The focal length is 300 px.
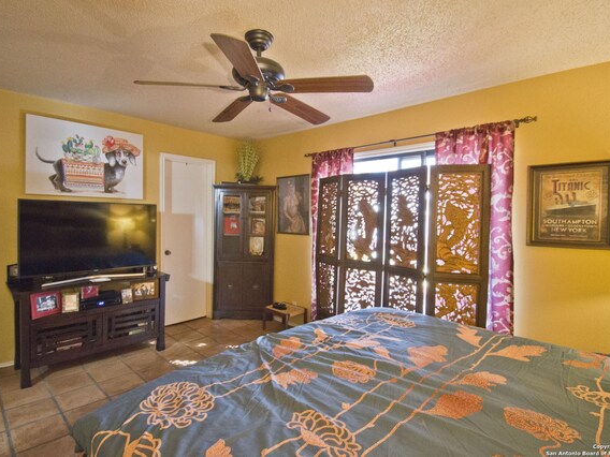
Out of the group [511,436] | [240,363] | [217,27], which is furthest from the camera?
[217,27]

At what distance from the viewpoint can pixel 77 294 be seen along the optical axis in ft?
8.69

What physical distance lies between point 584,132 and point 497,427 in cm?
231

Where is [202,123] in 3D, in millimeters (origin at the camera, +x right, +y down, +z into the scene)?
(-1304, -1324, 3695)

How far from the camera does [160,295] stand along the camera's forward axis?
3201mm

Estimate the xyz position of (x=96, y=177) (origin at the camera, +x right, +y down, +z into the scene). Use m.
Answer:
(-2.30, -0.56, 3.17)

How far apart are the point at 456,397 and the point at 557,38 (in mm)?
2198

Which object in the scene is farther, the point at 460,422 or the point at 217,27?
the point at 217,27

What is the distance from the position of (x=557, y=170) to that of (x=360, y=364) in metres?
2.18

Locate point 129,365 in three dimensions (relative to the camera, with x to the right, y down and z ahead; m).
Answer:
(-1.71, 1.33, 2.82)

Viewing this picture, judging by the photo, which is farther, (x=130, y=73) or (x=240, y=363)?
(x=130, y=73)

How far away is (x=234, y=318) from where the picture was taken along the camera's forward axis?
4.18 metres

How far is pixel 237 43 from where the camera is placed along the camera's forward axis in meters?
1.31

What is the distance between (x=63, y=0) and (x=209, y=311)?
3669 millimetres

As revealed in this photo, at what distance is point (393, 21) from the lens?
1.75 m

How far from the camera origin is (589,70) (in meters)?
2.19

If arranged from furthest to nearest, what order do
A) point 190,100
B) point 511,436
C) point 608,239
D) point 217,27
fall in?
1. point 190,100
2. point 608,239
3. point 217,27
4. point 511,436

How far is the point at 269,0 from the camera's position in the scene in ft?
5.10

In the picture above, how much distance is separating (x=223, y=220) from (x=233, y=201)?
0.31 metres

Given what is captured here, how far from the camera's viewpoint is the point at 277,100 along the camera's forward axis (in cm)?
191

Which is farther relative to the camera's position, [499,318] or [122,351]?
[122,351]

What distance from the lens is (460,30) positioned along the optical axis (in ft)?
5.96

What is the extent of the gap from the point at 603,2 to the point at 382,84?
1.29m
